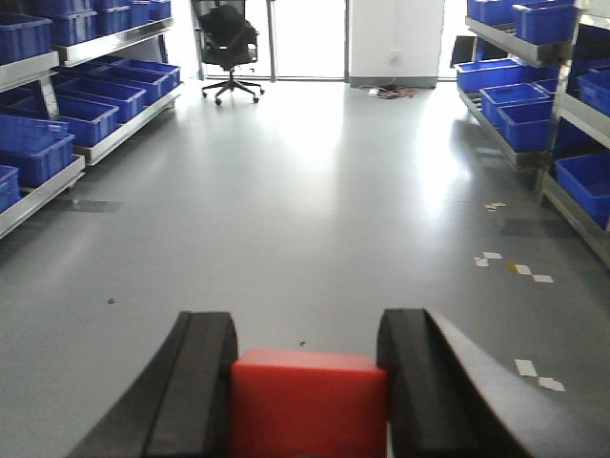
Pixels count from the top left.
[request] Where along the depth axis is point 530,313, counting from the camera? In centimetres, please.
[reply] It's 166.5 centimetres away.
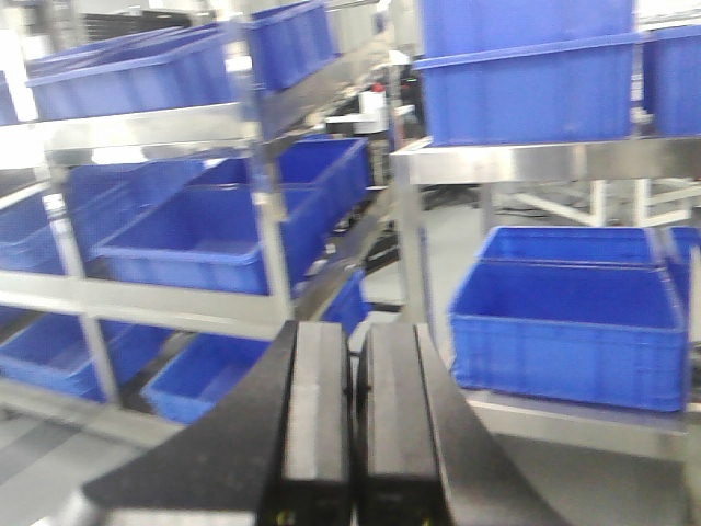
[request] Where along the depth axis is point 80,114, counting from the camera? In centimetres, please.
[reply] It's 124.3 centimetres away.
